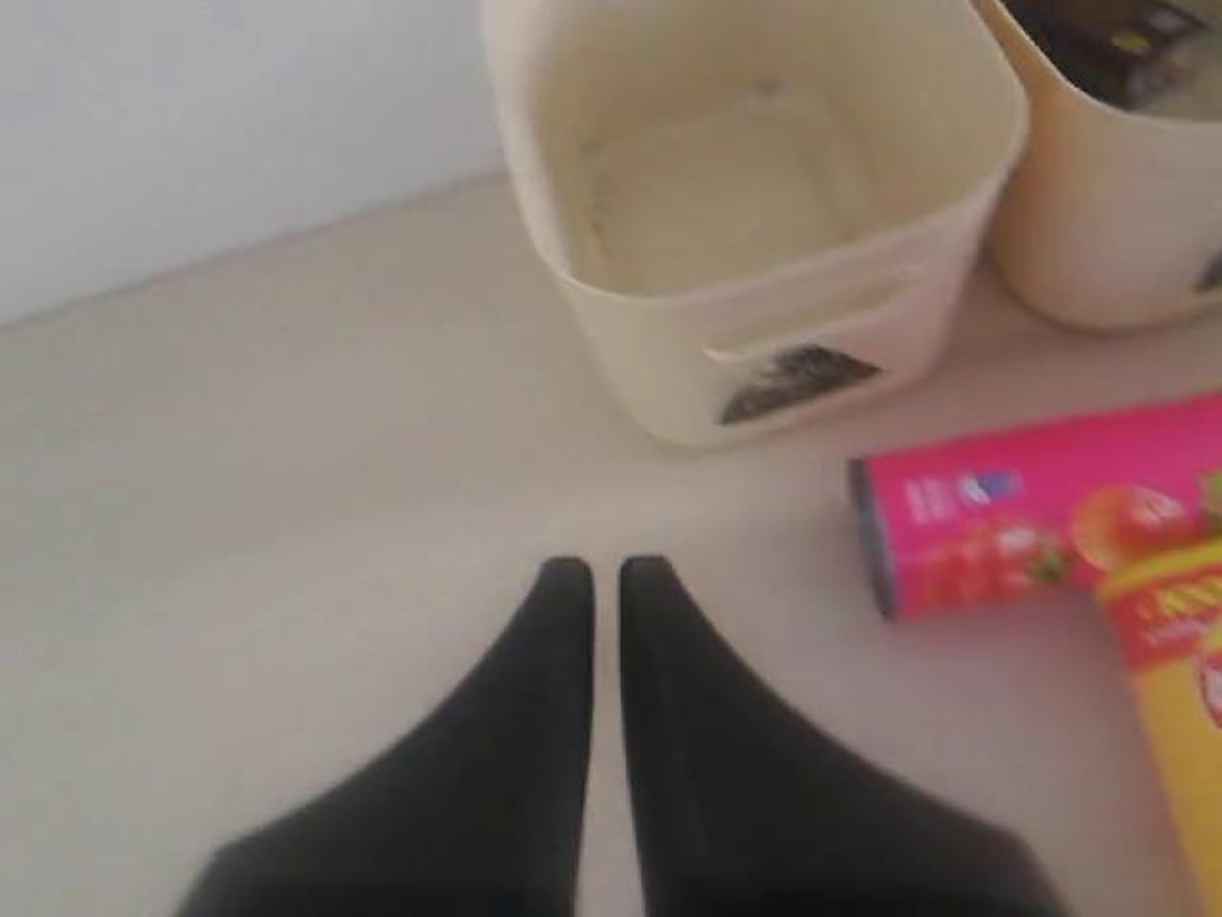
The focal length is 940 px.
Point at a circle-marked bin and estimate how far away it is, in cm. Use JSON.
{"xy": [757, 182], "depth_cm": 53.6}
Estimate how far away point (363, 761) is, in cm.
41.6
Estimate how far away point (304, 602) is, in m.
0.462
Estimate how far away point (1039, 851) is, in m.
0.345
